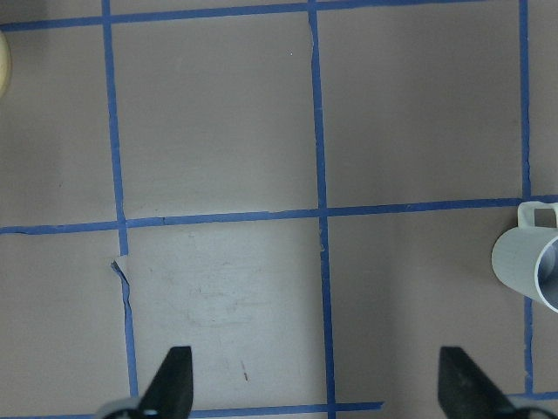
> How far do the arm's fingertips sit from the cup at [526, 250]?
I'd put it at 34.4 cm.
